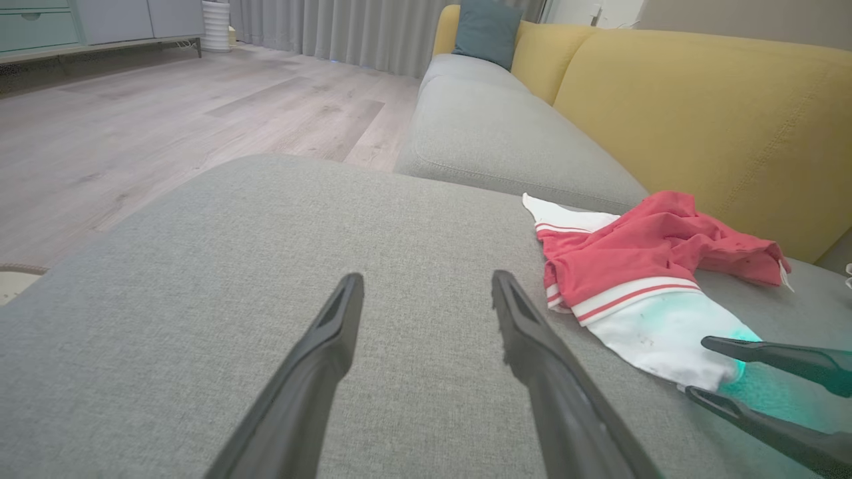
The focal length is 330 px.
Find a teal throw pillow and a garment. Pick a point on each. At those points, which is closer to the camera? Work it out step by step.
Teal throw pillow: pixel (489, 20), depth ≈ 230.1 cm
Garment: pixel (626, 258), depth ≈ 28.1 cm
Compare the depths: 28.1 < 230.1
Answer: garment
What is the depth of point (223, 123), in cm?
143.2
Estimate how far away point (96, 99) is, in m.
1.40
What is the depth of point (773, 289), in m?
0.36
